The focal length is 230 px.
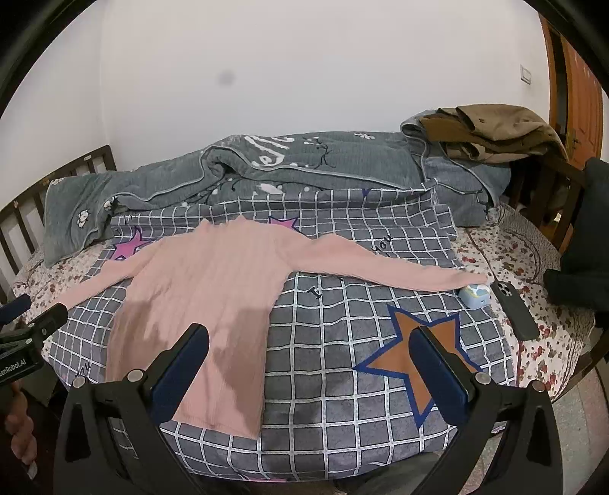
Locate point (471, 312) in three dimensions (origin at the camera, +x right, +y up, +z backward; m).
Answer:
(0.274, -0.090, -0.322)

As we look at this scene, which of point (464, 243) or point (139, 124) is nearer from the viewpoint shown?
point (464, 243)

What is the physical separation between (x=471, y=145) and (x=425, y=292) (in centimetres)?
44.5

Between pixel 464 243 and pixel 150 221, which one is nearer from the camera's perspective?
pixel 464 243

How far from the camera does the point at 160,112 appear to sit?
2.580 feet

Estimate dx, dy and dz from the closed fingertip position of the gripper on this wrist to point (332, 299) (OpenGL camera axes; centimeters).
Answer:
(3.7, -2.9, -24.6)

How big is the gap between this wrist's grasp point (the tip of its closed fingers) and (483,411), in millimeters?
100

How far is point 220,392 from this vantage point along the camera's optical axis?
0.855 feet

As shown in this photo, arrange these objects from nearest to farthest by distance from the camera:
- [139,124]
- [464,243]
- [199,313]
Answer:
[199,313], [464,243], [139,124]

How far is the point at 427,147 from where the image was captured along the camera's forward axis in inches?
22.29

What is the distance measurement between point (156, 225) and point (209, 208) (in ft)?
0.62

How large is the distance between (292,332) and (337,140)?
26.70 inches

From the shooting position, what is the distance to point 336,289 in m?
0.39

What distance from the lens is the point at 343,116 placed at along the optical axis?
2.691ft

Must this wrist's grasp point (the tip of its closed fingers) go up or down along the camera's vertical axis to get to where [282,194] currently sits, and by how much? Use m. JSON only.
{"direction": "up", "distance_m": 0.209}

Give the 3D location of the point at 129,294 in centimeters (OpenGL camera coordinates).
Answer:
(-38.1, -7.5, -38.6)

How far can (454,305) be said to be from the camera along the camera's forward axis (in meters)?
0.34

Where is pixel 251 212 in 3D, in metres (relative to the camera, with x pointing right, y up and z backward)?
(-0.160, 0.130, -0.630)

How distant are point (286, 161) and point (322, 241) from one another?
0.33 m

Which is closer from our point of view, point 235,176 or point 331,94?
point 235,176

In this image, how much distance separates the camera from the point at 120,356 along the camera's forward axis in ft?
0.92

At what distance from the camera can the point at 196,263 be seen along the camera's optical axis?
1.533 feet

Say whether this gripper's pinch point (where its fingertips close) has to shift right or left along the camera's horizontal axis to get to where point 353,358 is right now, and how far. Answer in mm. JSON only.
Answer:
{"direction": "right", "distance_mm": 58}

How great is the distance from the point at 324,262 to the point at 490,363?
347 mm

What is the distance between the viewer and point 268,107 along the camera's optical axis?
81.1cm

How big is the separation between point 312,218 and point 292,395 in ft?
1.47

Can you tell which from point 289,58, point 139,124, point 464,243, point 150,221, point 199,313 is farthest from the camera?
point 139,124
